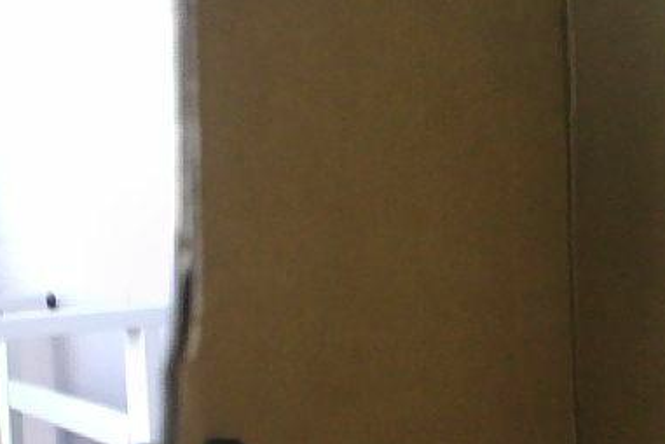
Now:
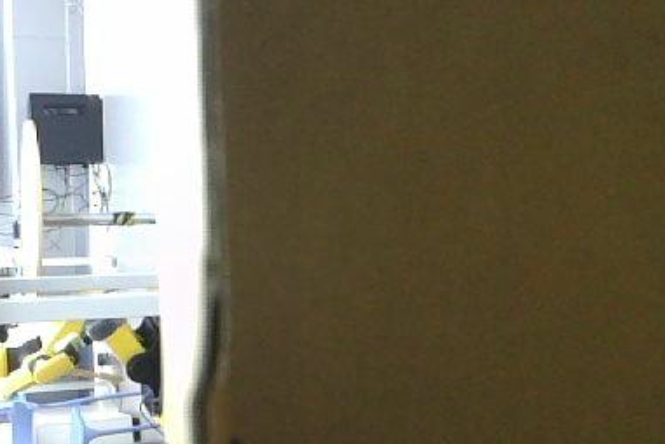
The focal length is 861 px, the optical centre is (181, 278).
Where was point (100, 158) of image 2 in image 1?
out of view
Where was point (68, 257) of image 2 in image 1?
out of view
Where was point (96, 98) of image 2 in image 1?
out of view
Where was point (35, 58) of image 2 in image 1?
out of view
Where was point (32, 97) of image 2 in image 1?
out of view
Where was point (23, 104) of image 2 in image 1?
out of view
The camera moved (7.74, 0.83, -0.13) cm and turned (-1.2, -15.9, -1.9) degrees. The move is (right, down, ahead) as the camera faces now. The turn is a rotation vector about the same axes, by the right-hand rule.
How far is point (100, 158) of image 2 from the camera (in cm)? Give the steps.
In image 1: out of view, so can't triangulate
Depth by eye ~ 638.9 cm
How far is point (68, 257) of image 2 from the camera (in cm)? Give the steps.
In image 1: out of view, so can't triangulate
Depth by eye ~ 600.1 cm
